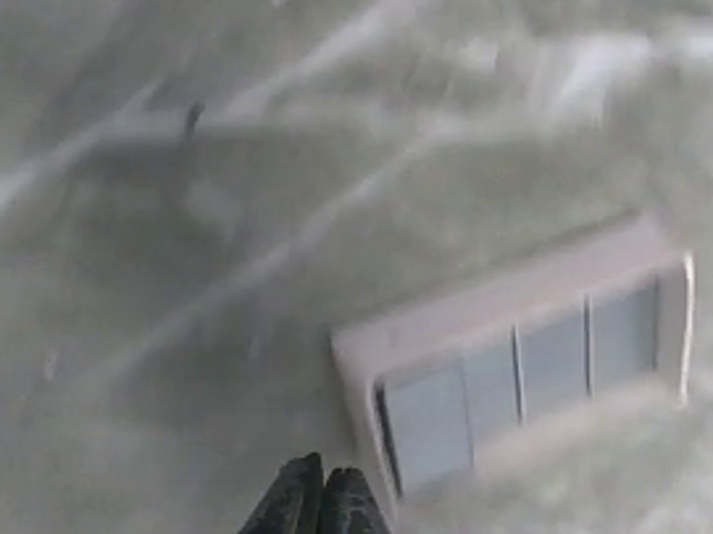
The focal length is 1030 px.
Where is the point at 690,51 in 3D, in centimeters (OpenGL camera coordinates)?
(4.8, 3.1, -15.0)

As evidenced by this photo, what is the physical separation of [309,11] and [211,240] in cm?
3.2

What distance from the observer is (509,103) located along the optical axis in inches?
5.64

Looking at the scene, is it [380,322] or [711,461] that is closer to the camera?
[380,322]

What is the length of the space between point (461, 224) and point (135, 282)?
4.7cm

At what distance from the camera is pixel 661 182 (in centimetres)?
16.1

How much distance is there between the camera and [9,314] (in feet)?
0.433

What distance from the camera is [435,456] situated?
0.168 m

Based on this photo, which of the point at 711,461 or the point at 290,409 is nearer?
the point at 290,409

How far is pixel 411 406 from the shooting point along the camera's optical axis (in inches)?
6.16

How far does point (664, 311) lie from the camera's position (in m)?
0.169

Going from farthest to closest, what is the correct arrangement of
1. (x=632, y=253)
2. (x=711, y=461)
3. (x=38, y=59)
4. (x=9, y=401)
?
(x=711, y=461) → (x=632, y=253) → (x=9, y=401) → (x=38, y=59)

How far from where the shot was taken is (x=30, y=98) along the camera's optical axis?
11.9cm

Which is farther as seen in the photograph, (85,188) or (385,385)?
(385,385)

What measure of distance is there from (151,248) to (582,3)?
0.214 ft

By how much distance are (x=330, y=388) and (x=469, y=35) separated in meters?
0.057

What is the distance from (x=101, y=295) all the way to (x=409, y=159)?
45 millimetres

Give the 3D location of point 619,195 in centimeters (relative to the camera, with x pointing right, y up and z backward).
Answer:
(4.0, 1.1, -15.9)

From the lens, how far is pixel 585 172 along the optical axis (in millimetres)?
154

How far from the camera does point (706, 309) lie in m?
0.180

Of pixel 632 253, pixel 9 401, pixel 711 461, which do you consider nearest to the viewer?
pixel 9 401

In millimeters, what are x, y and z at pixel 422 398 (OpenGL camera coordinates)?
(10, -20, -156)

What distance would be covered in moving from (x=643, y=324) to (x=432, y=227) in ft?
0.142
